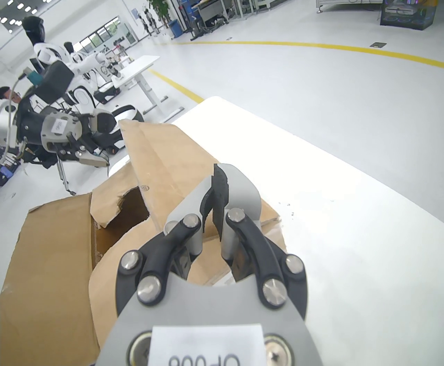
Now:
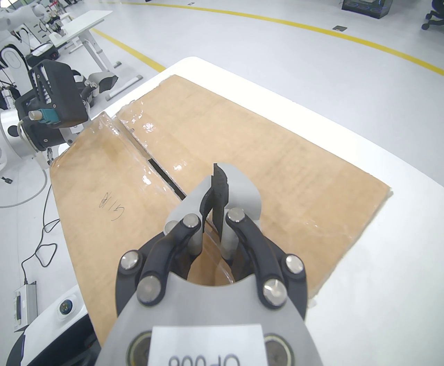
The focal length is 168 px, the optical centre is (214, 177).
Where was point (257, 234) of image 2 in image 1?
on the gripper
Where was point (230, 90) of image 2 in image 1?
[240, 126]
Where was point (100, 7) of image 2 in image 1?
[154, 49]
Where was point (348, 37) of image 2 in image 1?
[387, 53]
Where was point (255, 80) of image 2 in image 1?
[286, 105]
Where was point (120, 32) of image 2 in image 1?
[169, 70]
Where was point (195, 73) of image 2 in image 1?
[215, 111]
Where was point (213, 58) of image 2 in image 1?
[246, 87]
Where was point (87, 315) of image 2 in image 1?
hidden
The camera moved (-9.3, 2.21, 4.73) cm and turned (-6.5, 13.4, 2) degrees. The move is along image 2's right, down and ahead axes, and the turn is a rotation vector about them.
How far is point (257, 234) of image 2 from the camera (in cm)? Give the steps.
Match in image 1: it moves with the camera, so can't triangulate
Depth ≈ 7.8 cm
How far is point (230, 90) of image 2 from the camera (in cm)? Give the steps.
Match in image 1: (240, 126)
Lens distortion: small
With the camera's turn undone = (240, 126) rotated by (6.5, -13.4, -2) degrees = (198, 105)
Parallax in x = 198 − 230 = -32 px
Pixels from centre = 198 − 214 = -16 px
Depth = (focal length × move right − pixels from centre × move ahead) ÷ parallax = (168 × (-9.3) − (-16) × 4.73) ÷ (-32) = (-1562.4 − (-75.68)) ÷ (-32) = -1486.72 ÷ (-32) = 46.5 cm
